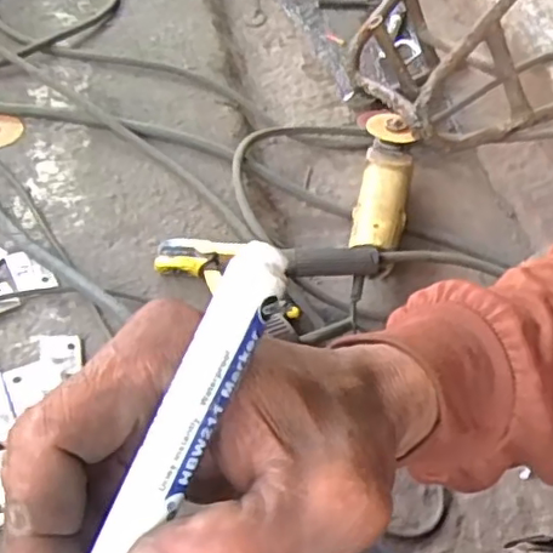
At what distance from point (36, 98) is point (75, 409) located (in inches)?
36.75

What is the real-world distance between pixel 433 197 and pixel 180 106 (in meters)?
0.39

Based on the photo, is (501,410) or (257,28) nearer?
(501,410)

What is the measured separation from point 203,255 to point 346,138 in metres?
0.39

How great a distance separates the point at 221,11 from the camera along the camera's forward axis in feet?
4.28

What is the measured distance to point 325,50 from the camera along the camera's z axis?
1.25 meters

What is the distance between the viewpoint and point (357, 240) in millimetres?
813

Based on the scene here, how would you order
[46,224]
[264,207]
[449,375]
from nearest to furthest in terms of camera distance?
1. [449,375]
2. [46,224]
3. [264,207]

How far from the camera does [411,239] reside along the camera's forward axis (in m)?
0.89

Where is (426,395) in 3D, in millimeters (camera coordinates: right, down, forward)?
(49, 39, 223)

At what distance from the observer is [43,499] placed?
158 millimetres

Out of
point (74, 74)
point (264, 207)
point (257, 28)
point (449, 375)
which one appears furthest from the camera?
point (257, 28)

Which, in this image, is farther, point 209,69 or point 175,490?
point 209,69

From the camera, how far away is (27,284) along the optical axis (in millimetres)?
750

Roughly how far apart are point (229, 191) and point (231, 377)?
74.3 cm

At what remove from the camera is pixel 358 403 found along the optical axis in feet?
0.65

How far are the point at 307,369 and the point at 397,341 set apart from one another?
0.178 feet

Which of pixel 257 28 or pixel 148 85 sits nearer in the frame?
pixel 148 85

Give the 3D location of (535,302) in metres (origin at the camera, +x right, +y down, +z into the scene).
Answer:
(0.103, 0.010, 0.274)

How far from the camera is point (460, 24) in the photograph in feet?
4.05

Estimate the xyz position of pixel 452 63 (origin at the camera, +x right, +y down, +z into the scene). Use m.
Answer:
(0.221, -0.266, 0.875)

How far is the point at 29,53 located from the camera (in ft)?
3.40

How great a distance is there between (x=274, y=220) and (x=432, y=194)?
244 millimetres
